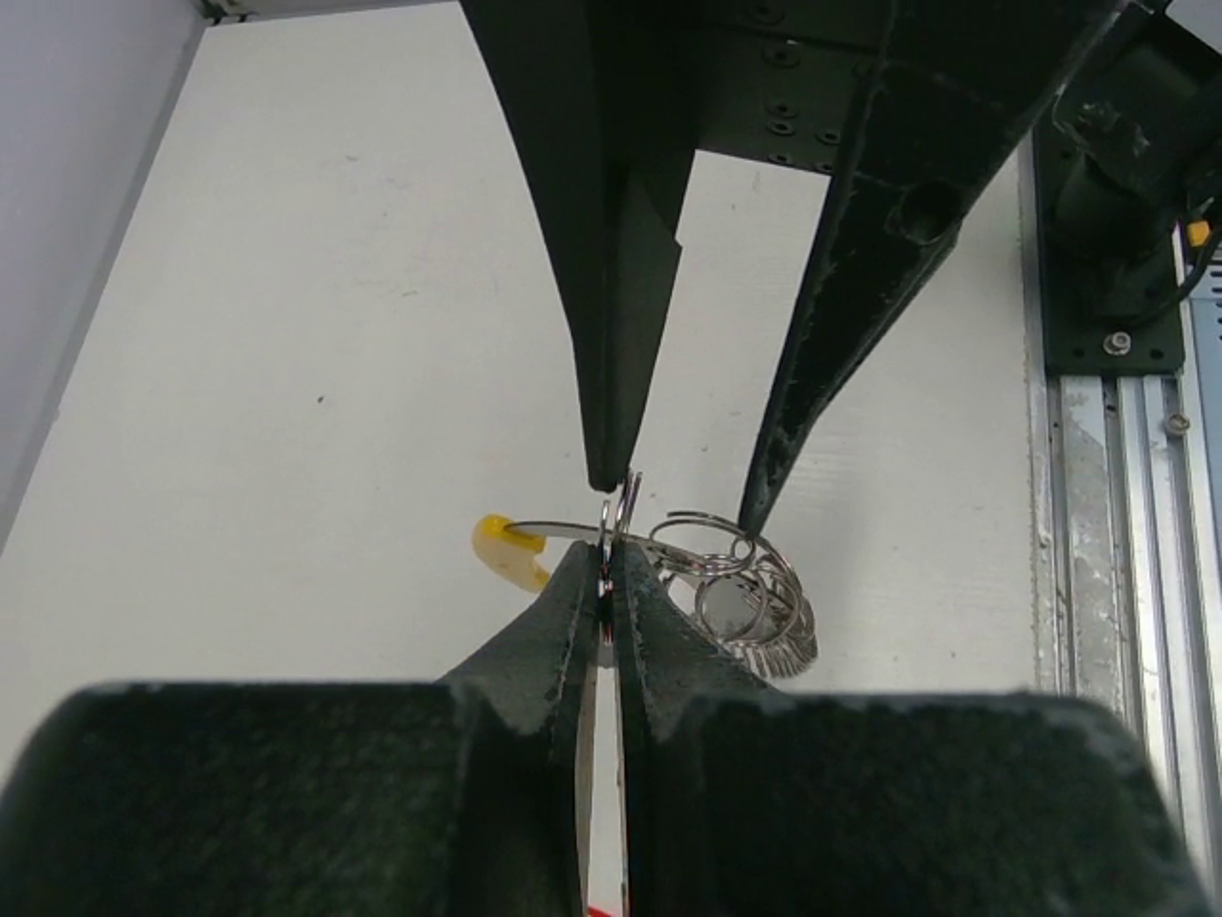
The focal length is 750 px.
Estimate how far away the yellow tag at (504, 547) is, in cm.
20.2
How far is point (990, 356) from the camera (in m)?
0.44
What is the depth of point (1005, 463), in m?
0.42
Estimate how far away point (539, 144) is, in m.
0.11
